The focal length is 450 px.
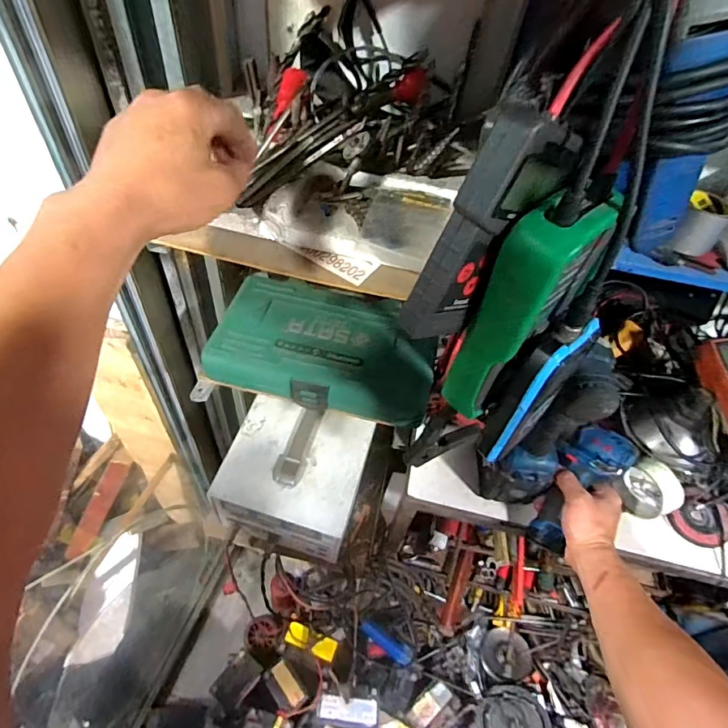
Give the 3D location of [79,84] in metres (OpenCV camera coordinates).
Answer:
(-0.277, -0.272, 0.433)

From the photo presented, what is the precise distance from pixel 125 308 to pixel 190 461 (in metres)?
0.454

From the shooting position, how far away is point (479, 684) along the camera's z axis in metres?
1.288

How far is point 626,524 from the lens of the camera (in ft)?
2.229

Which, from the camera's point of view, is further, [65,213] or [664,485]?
[664,485]

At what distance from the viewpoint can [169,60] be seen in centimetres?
43.7

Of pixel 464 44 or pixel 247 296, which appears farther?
pixel 247 296

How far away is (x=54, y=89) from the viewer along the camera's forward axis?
42.5cm

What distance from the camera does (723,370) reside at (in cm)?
66.6

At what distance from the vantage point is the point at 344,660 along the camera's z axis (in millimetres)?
1118

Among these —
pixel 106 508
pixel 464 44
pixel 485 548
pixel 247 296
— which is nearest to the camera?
pixel 464 44

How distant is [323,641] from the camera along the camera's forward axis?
112.0 cm

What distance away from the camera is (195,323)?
28.75 inches

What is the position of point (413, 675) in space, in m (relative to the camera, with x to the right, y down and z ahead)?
(0.129, 0.833, 1.192)

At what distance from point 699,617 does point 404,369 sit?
1.076m

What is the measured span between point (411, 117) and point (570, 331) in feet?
0.841

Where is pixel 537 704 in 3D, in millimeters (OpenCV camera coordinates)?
(455, 895, 1191)

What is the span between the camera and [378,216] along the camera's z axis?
0.405 metres

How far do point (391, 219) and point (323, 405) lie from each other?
0.250m

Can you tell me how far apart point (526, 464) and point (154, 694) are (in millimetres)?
1220

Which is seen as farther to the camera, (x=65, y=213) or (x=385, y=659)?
(x=385, y=659)

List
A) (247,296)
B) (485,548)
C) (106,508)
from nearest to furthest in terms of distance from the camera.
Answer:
1. (247,296)
2. (485,548)
3. (106,508)

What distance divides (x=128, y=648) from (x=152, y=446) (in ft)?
1.937
